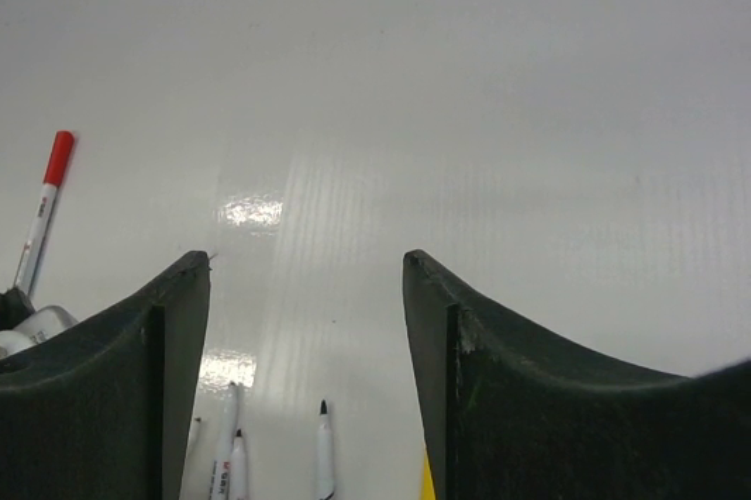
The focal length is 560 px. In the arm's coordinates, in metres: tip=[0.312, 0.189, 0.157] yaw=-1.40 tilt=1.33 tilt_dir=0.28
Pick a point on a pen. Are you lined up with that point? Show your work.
Pen: pixel (323, 437)
Spot straight below the gripper: (423, 344)
Error right in the picture ≈ -0.052 m
Error up in the picture ≈ -0.042 m
Picture right, in the arm's axes = (cos(yaw), sin(yaw)) = (cos(-1.40), sin(-1.40)) = (0.170, -0.985)
Picture up, in the arm's axes = (-sin(yaw), cos(yaw)) = (0.985, 0.170)
Move = error right * picture right + error up * picture up = -0.052 * (0.170, -0.985) + (-0.042) * (0.985, 0.170) = (-0.050, 0.044) m
New position = tip + move = (0.312, 0.189) + (-0.050, 0.044) = (0.262, 0.233) m
Distance to move = sqrt((-0.050)^2 + 0.044^2) = 0.067 m
Lined up (within 0.02 m)? 0.067 >= 0.02, so no
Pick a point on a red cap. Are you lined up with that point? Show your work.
Red cap: pixel (64, 144)
Spot straight below the gripper: (423, 344)
Error right in the picture ≈ -0.246 m
Error up in the picture ≈ 0.157 m
Picture right, in the arm's axes = (cos(yaw), sin(yaw)) = (cos(-1.40), sin(-1.40)) = (0.170, -0.985)
Picture up, in the arm's axes = (-sin(yaw), cos(yaw)) = (0.985, 0.170)
Move = error right * picture right + error up * picture up = -0.246 * (0.170, -0.985) + 0.157 * (0.985, 0.170) = (0.113, 0.269) m
New position = tip + move = (0.312, 0.189) + (0.113, 0.269) = (0.425, 0.458) m
Distance to move = sqrt(0.113^2 + 0.269^2) = 0.292 m
Lined up (within 0.02 m)? 0.292 >= 0.02, so no
